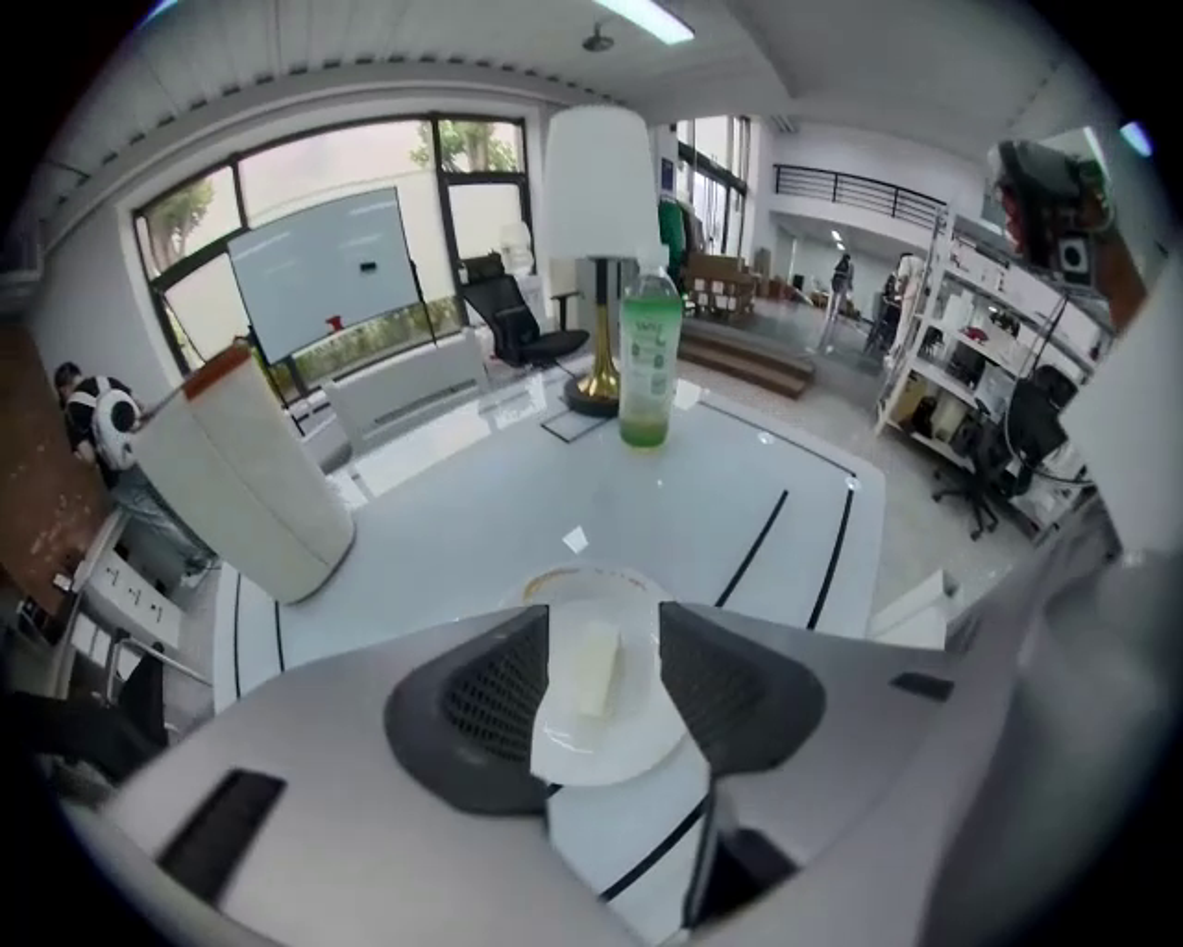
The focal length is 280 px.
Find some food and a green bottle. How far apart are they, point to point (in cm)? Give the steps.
Food: pixel (594, 666), depth ~ 17.0 cm
Green bottle: pixel (647, 361), depth ~ 28.3 cm
Difference in the image plane ~ 25.8 cm
Depth difference = 28.3 - 17.0 = 11.3 cm
Distance = sqrt(difference in the image plane**2 + depth difference**2) = sqrt(25.8**2 + 11.3**2) = 28.2 cm
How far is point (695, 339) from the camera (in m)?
2.894
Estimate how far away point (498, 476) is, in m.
0.327
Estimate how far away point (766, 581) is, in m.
0.217
